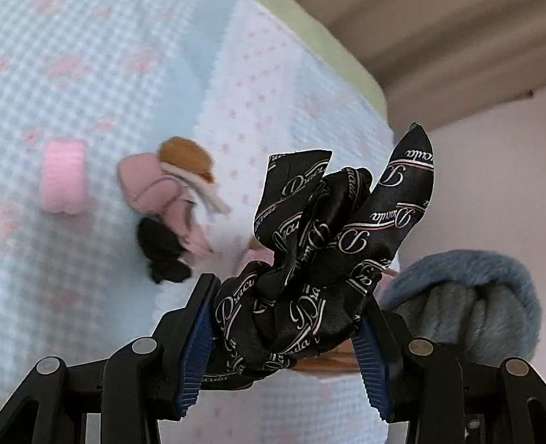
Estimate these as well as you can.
- pixel of the black printed satin scrunchie: (x=327, y=263)
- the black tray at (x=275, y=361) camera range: not in the image
- measured depth of the spot at pixel (x=113, y=257): 35 centimeters
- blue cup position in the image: no blue cup in view
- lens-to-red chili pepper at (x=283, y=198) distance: no red chili pepper visible
